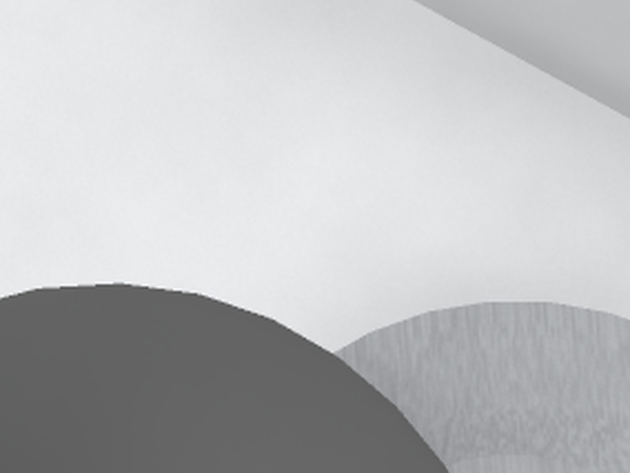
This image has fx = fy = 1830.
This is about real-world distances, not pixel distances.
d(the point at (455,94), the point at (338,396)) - 3.3 inches
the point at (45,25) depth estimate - 16.8 inches
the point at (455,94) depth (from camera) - 16.8 inches
